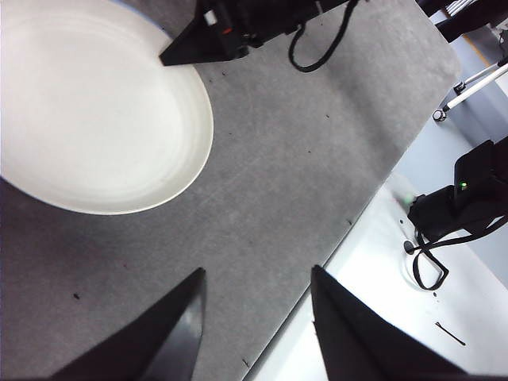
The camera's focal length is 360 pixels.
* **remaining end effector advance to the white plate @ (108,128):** 20.8 cm
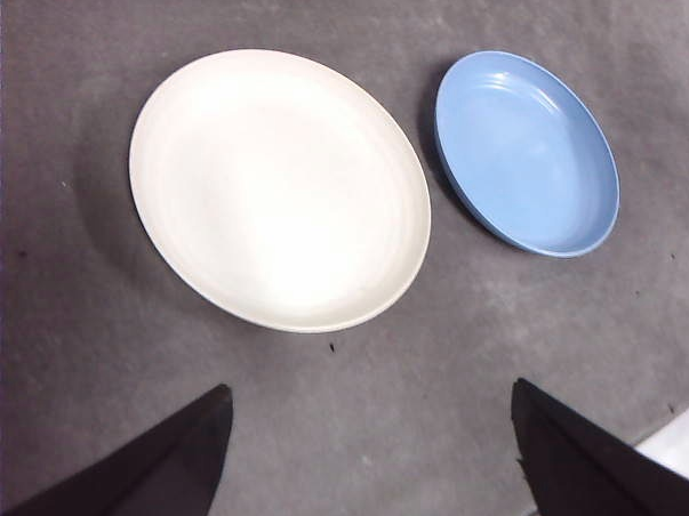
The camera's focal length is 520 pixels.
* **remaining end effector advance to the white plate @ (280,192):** 25.1 cm
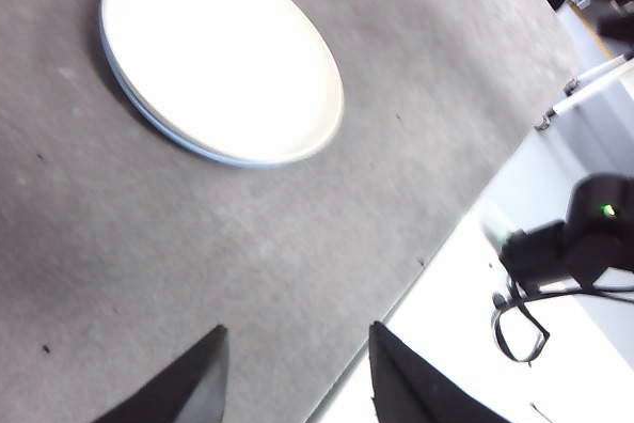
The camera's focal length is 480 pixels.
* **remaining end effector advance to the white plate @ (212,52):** 32.8 cm
